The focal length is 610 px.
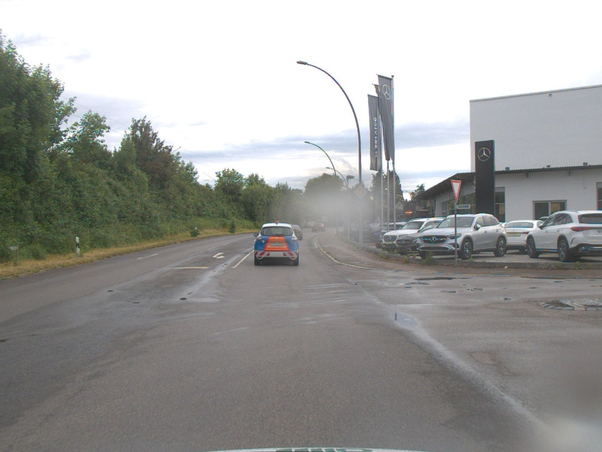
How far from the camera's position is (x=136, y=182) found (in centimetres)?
4775

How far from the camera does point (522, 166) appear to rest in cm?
4839

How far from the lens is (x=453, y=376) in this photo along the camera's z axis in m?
6.30

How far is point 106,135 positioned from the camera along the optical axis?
38304 millimetres

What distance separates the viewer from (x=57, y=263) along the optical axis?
2453 cm

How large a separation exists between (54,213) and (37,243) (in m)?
3.85

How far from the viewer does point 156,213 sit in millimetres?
48375

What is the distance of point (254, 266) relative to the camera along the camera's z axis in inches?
934

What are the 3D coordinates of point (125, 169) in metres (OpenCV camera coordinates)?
(-13.82, -4.24, 47.51)

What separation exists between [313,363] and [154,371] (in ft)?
5.82

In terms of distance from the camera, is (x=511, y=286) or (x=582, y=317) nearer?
(x=582, y=317)

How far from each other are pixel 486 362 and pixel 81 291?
36.5 ft

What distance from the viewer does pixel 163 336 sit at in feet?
27.7

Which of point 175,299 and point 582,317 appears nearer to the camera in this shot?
point 582,317

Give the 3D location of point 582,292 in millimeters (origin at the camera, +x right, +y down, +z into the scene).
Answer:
(6271, 1412, 13633)

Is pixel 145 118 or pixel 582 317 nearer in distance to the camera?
pixel 582 317

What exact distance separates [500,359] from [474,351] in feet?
2.10

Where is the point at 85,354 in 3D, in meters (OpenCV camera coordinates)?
(-2.57, 1.45, 7.21)

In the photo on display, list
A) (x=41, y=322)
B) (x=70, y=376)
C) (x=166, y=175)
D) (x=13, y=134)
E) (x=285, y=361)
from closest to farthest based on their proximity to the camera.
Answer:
(x=70, y=376), (x=285, y=361), (x=41, y=322), (x=13, y=134), (x=166, y=175)

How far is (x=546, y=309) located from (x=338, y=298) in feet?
13.7

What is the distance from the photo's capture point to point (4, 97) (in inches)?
1091

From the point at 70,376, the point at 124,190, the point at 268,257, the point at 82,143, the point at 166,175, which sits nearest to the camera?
the point at 70,376

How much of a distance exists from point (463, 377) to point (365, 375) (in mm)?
1002
